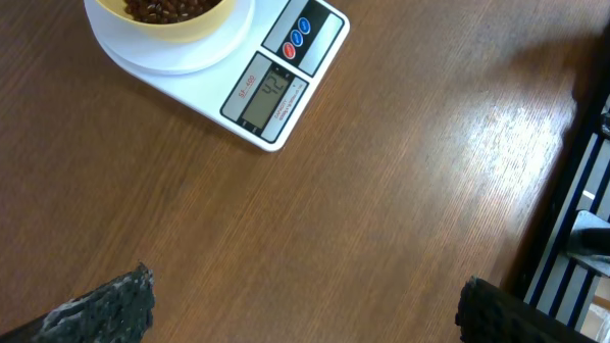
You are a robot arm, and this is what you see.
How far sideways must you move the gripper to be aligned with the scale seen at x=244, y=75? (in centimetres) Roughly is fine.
It comes to 6 centimetres to the left.
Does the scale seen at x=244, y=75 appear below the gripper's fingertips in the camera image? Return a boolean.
False.
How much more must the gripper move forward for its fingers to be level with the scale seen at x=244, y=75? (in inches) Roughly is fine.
The scale seen at x=244, y=75 is 9 inches ahead.
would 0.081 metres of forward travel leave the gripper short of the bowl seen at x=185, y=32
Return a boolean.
True
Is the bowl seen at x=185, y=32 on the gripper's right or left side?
Left, as far as I can tell.
